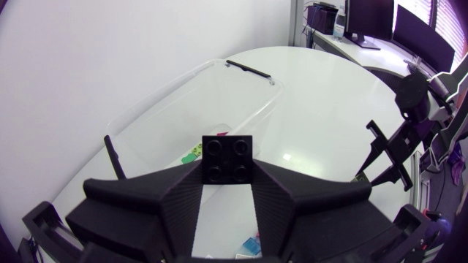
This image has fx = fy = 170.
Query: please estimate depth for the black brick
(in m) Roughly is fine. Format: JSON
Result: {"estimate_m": 0.10}
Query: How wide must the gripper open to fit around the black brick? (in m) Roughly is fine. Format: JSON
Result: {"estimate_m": 0.03}
